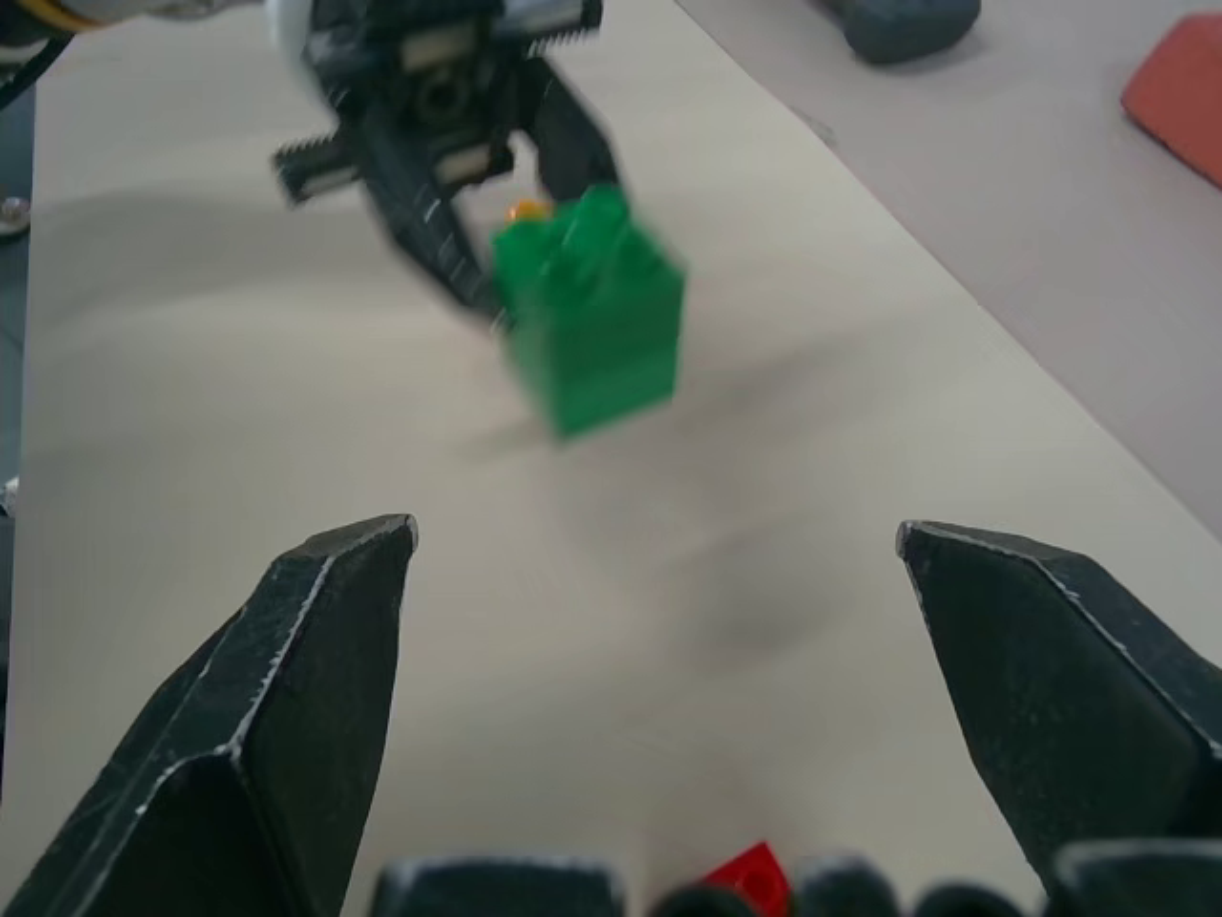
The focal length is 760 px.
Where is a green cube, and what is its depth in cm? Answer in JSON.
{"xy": [592, 291], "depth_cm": 17.7}
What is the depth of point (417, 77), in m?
0.205
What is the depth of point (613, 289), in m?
0.178
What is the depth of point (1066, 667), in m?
0.071
